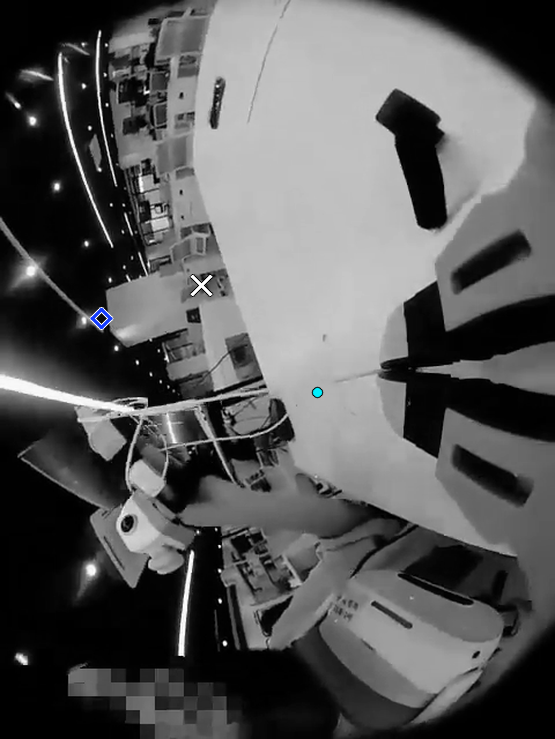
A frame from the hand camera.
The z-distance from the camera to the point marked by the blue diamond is 154 in.
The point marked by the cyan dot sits 13 in from the camera.
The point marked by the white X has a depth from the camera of 161 in.
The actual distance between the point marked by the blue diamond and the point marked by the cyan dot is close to 202 in.
